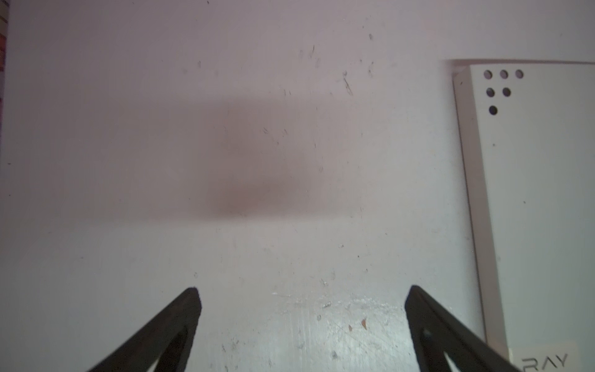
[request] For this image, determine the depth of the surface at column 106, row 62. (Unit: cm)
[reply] 18.7 cm
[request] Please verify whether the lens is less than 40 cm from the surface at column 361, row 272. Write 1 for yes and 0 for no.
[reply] 1
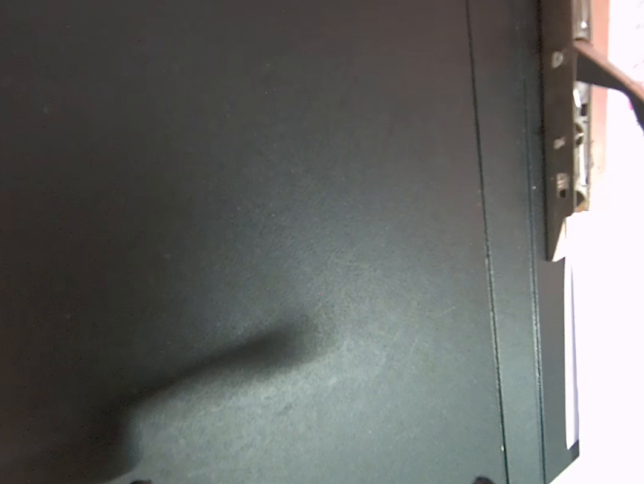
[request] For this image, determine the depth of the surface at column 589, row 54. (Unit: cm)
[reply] 13.8 cm
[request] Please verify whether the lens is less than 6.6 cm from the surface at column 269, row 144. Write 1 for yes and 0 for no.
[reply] 0
